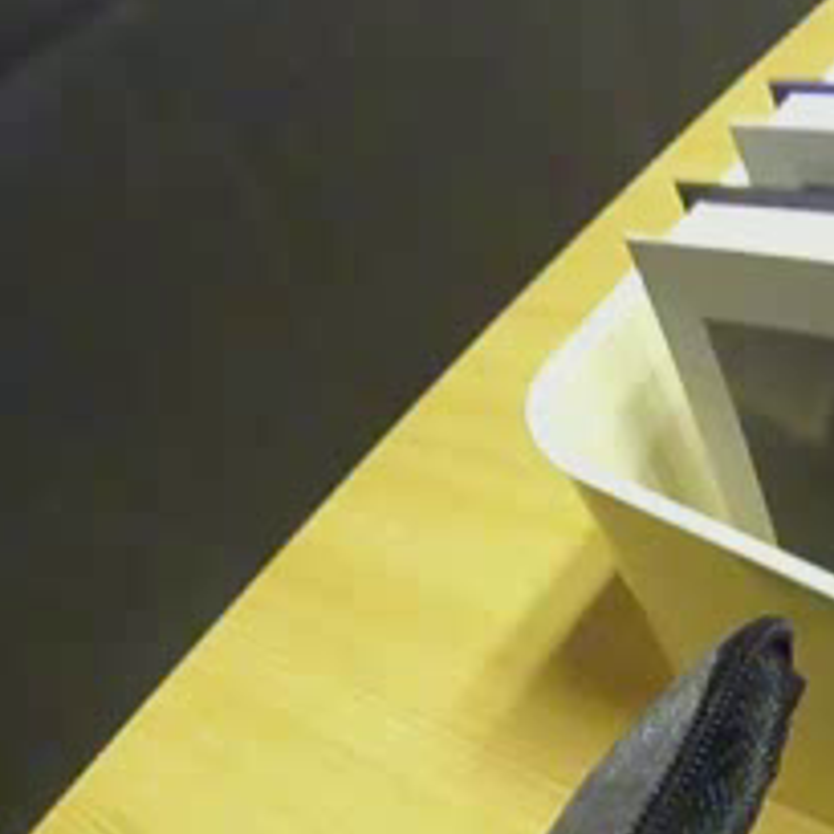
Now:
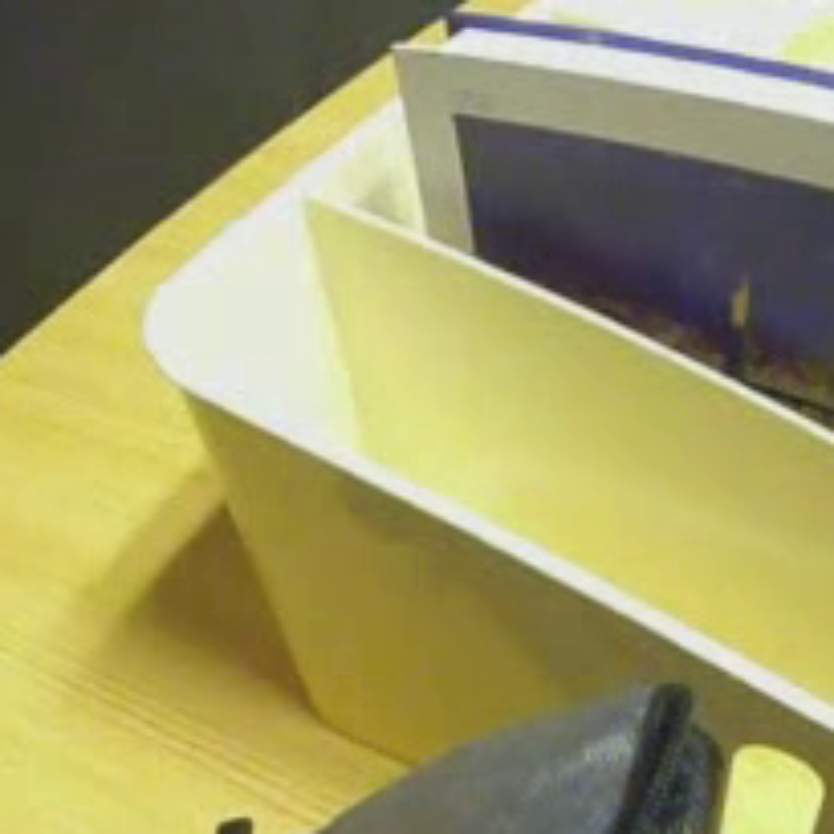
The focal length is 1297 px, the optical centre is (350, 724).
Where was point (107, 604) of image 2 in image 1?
[516, 665]
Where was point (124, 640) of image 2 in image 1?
[533, 700]
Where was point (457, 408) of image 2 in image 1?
hidden
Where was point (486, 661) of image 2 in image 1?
out of view
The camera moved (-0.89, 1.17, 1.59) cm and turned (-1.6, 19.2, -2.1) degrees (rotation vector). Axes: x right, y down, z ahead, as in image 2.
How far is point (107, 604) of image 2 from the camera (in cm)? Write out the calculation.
Match in image 1: (516, 665)
Lens distortion: too large to triangulate
Depth ≈ 53.2 cm
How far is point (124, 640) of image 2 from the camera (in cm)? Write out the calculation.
Match in image 1: (533, 700)
Lens distortion: too large to triangulate
Depth ≈ 52.0 cm
